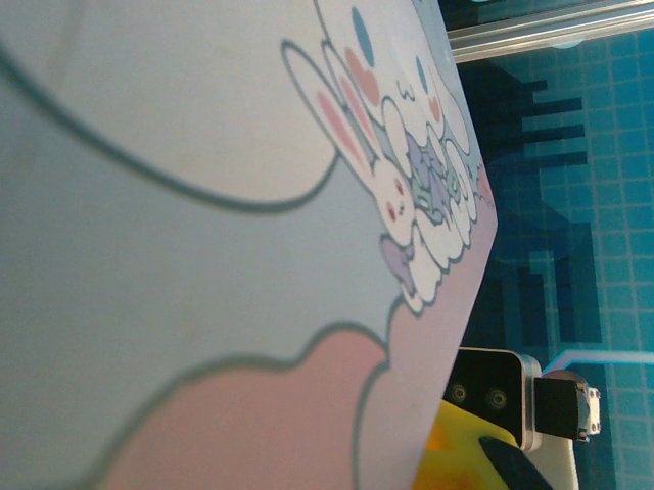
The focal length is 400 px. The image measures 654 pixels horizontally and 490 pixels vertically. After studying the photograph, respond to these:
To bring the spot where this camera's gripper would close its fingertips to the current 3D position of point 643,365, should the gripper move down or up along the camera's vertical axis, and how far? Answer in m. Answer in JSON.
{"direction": "down", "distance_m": 0.133}

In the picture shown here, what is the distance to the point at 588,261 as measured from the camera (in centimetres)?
58.1

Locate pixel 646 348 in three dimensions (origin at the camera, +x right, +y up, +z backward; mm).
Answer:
(442, -144, -544)

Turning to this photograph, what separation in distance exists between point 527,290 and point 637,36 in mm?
419

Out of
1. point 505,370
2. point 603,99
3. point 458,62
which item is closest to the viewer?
point 505,370

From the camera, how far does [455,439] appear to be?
0.200 ft

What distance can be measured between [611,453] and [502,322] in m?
0.22

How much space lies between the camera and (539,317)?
0.59 metres

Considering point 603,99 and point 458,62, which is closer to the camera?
point 603,99

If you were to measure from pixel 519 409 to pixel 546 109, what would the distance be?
23.77 inches

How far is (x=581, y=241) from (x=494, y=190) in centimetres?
14.7

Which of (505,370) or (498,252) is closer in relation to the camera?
(505,370)

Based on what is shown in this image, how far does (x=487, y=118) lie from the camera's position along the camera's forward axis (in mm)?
653

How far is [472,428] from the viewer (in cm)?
6.4

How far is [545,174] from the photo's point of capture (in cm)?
61.5

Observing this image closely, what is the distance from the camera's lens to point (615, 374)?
1.810 feet

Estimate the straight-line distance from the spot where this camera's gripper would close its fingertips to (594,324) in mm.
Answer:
616

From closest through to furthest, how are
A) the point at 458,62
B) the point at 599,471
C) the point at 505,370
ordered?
the point at 505,370
the point at 599,471
the point at 458,62

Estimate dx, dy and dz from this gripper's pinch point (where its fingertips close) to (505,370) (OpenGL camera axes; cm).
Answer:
(7.7, -2.1, -7.9)

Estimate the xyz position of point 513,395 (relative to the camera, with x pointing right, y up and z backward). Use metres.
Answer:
(0.079, -0.064, -0.168)

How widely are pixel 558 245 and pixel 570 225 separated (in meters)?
0.04

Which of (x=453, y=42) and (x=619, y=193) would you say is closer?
(x=619, y=193)

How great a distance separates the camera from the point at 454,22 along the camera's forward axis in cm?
63.5

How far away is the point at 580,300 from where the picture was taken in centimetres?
57.7

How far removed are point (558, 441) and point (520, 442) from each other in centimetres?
1.9

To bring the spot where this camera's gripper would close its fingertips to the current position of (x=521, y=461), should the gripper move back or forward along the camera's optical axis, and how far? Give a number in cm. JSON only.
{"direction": "back", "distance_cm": 3.6}

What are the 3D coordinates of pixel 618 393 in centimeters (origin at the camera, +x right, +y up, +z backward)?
(40.6, -20.8, -54.7)
